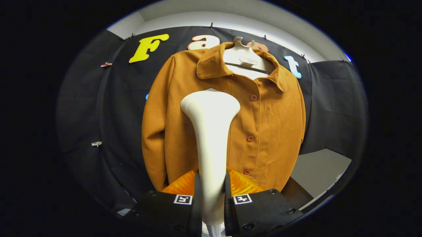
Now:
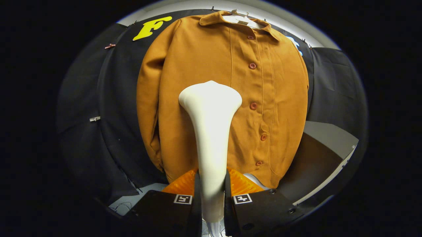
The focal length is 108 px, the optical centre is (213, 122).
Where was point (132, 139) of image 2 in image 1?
[135, 167]
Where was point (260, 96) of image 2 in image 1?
[253, 163]
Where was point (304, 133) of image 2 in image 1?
[291, 179]
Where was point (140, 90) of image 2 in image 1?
[147, 159]
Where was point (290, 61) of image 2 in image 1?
[291, 116]
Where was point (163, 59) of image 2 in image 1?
[163, 130]
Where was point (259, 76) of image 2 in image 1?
[255, 146]
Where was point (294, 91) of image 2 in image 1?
[287, 149]
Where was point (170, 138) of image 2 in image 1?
hidden
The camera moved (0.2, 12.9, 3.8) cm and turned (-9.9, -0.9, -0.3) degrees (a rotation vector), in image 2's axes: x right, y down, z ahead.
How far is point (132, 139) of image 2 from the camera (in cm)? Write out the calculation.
Same point in image 1: (135, 167)
Lens distortion: too large to triangulate
Estimated depth ≈ 57.6 cm
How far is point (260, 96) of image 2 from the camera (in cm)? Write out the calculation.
Same point in image 1: (253, 163)
Lens distortion: too large to triangulate
Estimated depth ≈ 19.4 cm
